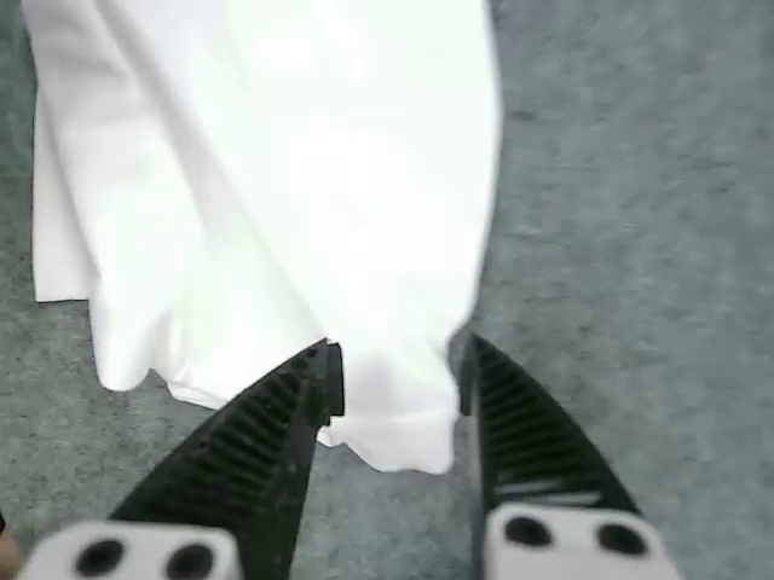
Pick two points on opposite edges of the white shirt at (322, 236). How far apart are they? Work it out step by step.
True size ≈ 16.3 cm
Endpoints: (33, 236), (486, 236)
Size in the image = 486 − 33 = 453 px
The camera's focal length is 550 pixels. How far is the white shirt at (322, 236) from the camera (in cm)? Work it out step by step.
Depth = focal length × true size / size in the image = 550 × 16.3 / 453 = 19.8 cm
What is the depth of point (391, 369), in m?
0.223
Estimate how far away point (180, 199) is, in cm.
19.4
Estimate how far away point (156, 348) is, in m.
0.204
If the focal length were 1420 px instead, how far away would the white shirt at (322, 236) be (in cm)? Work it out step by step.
Depth = focal length × true size / size in the image = 1420 × 16.3 / 453 = 51.1 cm
